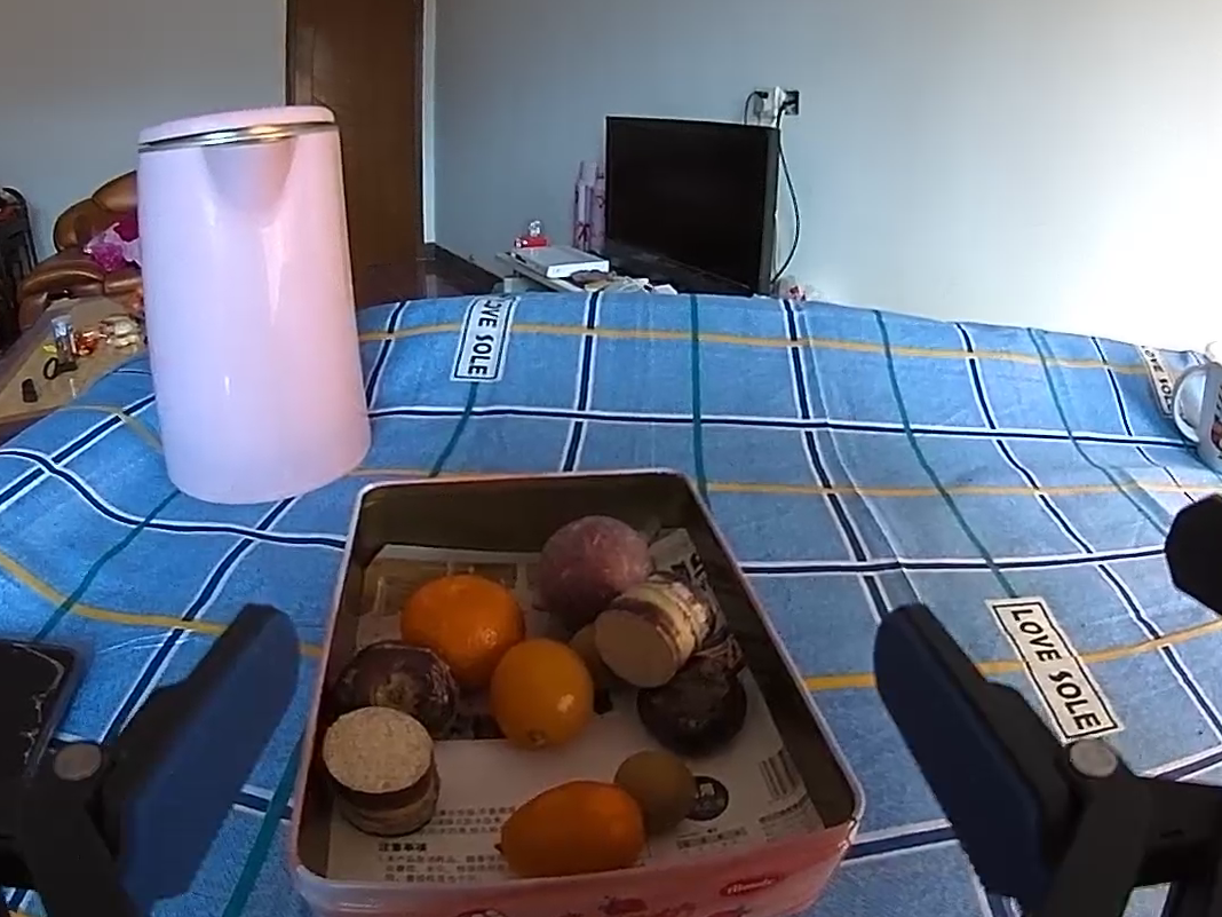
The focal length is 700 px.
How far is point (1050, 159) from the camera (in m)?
1.117
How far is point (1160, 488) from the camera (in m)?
0.383
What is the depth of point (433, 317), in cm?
52.8
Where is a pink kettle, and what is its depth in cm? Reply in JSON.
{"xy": [244, 224], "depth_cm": 31.5}
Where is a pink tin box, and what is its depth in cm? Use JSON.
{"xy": [415, 907], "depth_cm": 13.1}
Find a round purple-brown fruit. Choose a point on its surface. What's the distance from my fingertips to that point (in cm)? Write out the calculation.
Where the fingertips would meet: pixel (582, 593), depth ≈ 13.1 cm
Round purple-brown fruit: pixel (593, 560), depth ≈ 25.8 cm
Ahead = object depth - fingertip depth = 25.8 - 13.1 = 12.7 cm
Right of the fingertips ≈ 0.4 cm
Down from the fingertips ≈ 2.1 cm
Distance = sqrt(ahead^2 + right^2 + down^2) = sqrt(12.7^2 + 0.4^2 + 2.1^2) = 12.9 cm
